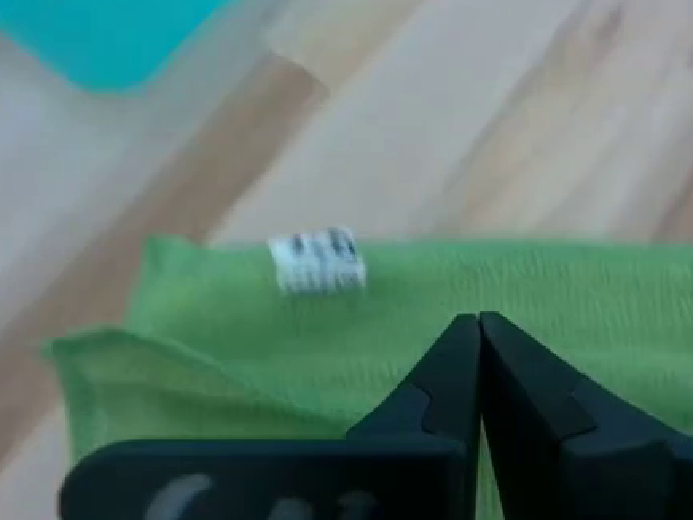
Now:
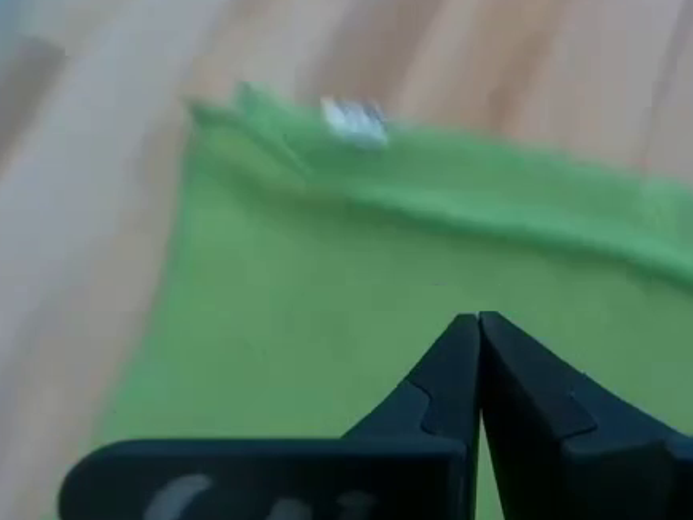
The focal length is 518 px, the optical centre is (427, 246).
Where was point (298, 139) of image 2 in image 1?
[641, 270]
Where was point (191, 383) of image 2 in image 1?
out of view
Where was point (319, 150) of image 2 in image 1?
[674, 295]
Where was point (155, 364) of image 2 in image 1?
out of view
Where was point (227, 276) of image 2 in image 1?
hidden
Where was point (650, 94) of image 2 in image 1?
out of view
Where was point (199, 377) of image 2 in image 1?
out of view
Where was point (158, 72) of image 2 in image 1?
[436, 124]
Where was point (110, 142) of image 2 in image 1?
[362, 213]
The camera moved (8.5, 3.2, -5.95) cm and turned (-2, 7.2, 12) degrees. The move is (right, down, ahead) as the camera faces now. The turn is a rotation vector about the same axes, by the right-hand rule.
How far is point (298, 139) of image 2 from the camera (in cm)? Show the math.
In image 1: (641, 270)
Lens distortion: small
Corrected for the turn = (641, 270) rotated by (2, -7.2, -12) degrees = (567, 215)
Shift in x = 567 − 298 = 269 px
Pixels from centre = 567 − 427 = 140 px
Depth = (focal length × move right − pixels from centre × move ahead) ÷ shift = (518 × 8.5 − 140 × (-5.95)) ÷ 269 = (4403 − (-833)) ÷ 269 = 5236 ÷ 269 = 19.5 cm
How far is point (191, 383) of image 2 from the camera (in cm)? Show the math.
In image 1: out of view, so can't triangulate
Depth ≈ 16.7 cm
